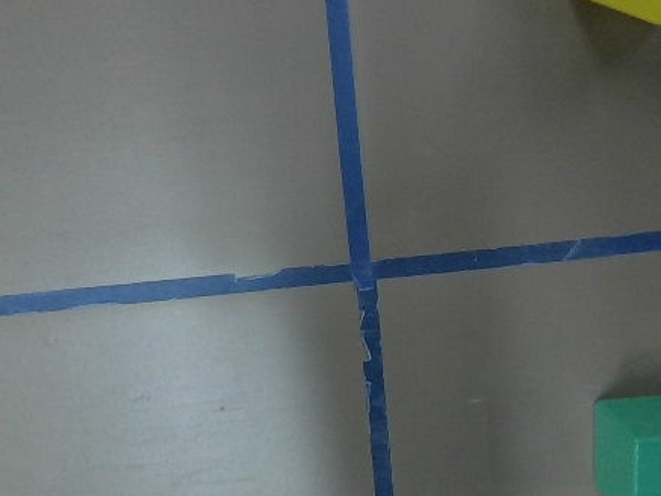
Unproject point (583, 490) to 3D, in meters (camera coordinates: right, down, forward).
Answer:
(0.135, 0.129, 0.365)

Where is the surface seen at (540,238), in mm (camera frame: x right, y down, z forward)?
(103, -5, 342)

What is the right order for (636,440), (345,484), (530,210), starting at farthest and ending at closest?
(345,484) → (530,210) → (636,440)

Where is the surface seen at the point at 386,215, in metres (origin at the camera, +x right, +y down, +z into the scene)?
(0.027, -0.016, 0.339)

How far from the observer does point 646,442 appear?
12.14 inches

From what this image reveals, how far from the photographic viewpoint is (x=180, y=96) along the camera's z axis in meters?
0.328

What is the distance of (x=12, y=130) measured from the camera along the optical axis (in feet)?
1.081

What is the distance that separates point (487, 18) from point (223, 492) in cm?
26.7

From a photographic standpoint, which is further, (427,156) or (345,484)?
(345,484)

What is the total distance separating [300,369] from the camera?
35.1cm

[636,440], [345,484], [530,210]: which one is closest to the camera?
[636,440]

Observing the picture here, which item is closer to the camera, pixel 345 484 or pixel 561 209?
pixel 561 209

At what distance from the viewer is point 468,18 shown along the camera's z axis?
1.066 feet

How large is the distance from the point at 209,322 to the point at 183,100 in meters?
0.106

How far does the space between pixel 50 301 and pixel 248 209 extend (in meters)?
0.107

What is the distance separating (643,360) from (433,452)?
0.117 meters

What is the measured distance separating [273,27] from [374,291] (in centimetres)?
13.1

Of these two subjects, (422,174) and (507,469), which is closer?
(422,174)

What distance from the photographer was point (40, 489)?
0.359 m

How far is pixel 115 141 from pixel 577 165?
0.715ft

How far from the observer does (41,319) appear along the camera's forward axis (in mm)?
344

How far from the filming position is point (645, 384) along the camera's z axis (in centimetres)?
35.6

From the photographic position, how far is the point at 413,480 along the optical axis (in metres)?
0.362
